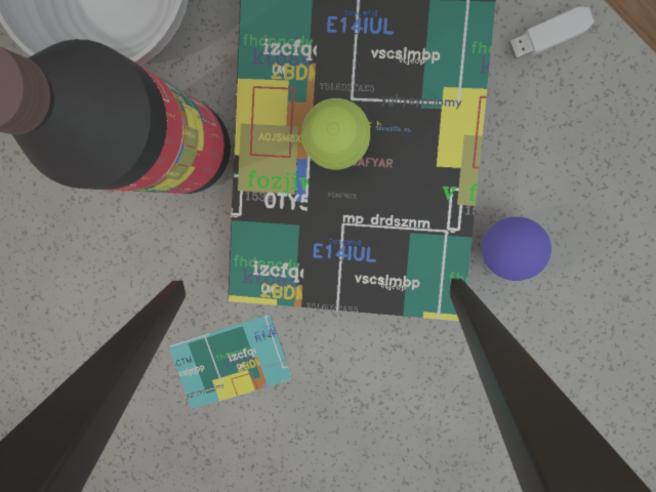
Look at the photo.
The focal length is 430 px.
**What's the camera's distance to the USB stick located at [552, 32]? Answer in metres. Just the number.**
0.28

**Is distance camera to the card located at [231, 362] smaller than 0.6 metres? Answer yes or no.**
Yes

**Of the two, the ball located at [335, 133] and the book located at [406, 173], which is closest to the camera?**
ball

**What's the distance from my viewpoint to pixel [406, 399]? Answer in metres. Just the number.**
0.32

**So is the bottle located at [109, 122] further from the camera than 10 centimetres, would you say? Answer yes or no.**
Yes

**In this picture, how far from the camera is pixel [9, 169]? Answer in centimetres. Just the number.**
33

